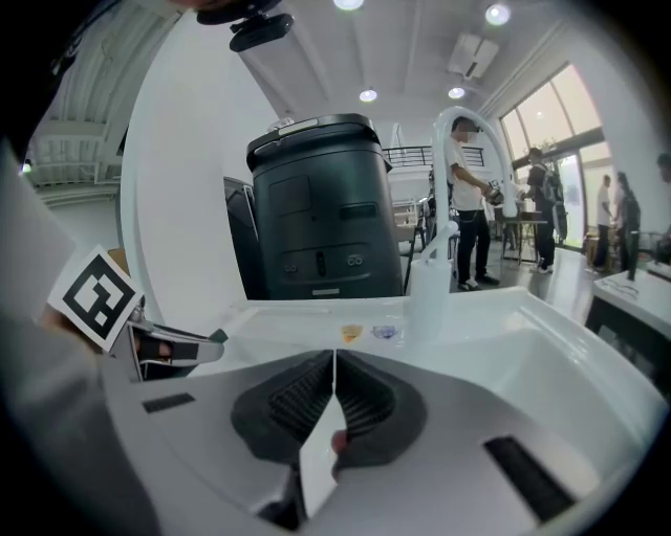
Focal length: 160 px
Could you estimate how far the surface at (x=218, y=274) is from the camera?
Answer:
Roughly 0.35 m
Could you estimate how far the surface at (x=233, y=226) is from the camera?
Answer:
Roughly 0.72 m
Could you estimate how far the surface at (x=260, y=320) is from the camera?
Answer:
Roughly 0.32 m
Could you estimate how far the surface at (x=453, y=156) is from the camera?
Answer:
Roughly 0.93 m
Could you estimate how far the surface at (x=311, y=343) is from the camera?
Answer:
Roughly 0.25 m
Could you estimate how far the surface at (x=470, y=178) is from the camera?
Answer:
Roughly 0.94 m
